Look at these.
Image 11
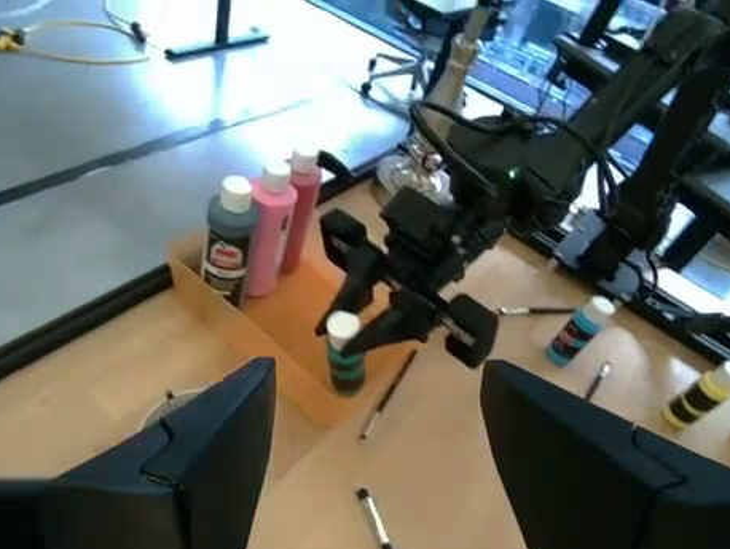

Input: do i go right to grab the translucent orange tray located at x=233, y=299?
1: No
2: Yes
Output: 1
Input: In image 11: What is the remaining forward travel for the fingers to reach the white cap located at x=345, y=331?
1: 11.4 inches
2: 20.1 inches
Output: 1
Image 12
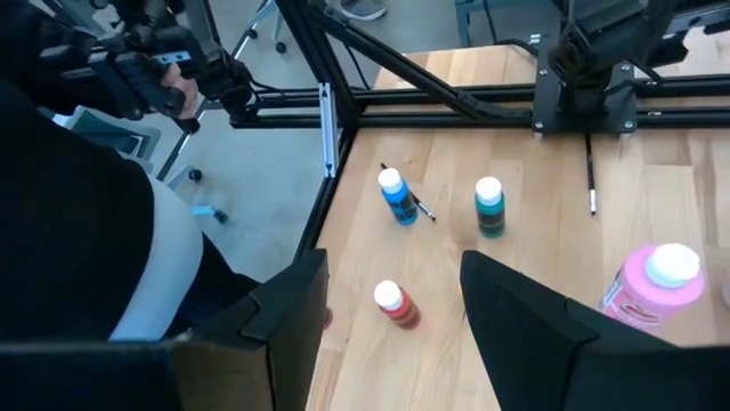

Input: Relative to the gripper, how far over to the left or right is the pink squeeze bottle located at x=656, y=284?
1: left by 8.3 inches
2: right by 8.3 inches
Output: 2
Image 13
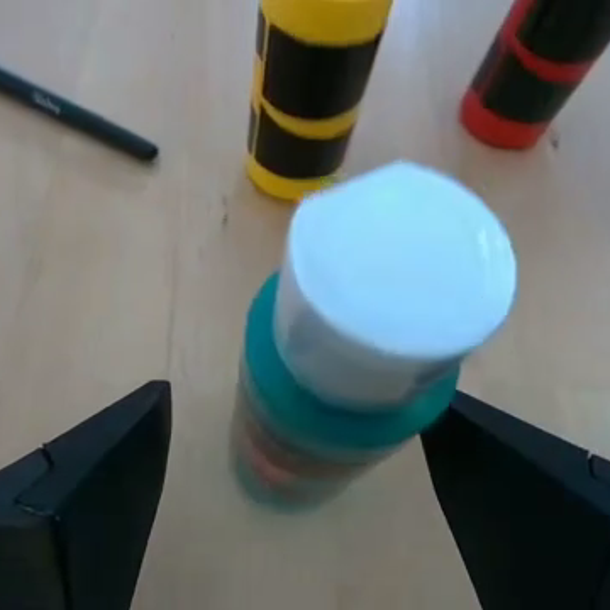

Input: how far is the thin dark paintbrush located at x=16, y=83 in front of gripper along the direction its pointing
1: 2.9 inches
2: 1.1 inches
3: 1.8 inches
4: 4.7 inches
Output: 4
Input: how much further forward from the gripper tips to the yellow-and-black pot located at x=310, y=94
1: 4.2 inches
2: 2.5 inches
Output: 2
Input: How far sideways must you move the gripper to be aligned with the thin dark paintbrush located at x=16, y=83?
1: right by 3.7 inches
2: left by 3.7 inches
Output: 2
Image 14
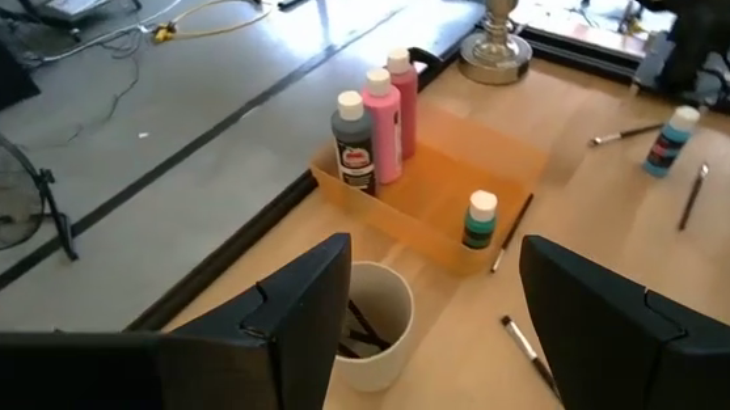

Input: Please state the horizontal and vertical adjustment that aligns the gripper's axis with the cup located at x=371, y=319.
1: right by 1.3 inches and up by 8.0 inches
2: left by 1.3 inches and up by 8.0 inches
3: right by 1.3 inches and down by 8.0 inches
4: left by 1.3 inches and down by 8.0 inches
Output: 4
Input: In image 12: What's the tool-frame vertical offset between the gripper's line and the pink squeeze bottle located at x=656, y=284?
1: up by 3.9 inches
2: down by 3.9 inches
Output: 2
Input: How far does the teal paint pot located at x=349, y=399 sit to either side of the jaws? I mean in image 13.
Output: right by 0.1 inches
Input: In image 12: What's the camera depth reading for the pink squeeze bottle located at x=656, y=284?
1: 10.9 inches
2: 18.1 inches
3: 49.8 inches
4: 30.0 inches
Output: 1
